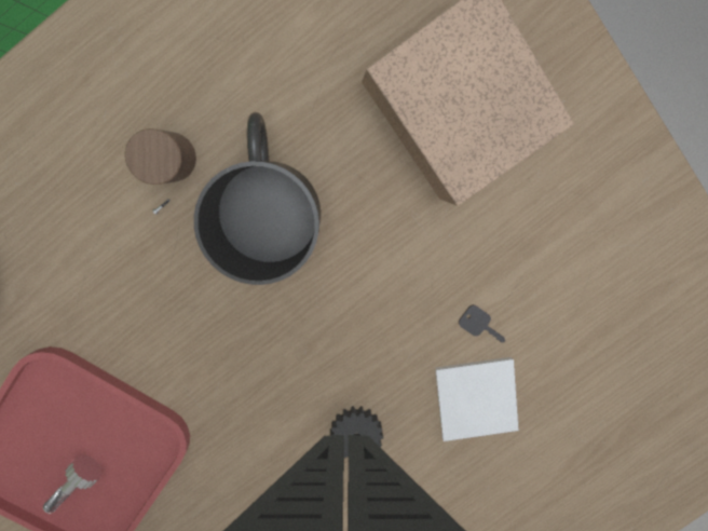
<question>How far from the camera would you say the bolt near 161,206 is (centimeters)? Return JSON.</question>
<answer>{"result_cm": 44.2}</answer>
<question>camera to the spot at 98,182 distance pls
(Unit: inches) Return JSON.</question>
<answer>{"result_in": 17.3}</answer>
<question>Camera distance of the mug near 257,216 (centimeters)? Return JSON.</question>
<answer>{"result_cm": 44.8}</answer>
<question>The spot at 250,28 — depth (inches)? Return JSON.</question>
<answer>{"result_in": 16.6}</answer>
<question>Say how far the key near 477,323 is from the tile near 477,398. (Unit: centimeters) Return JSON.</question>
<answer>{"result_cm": 7.3}</answer>
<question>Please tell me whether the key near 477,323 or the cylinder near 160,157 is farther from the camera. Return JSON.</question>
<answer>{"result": "key"}</answer>
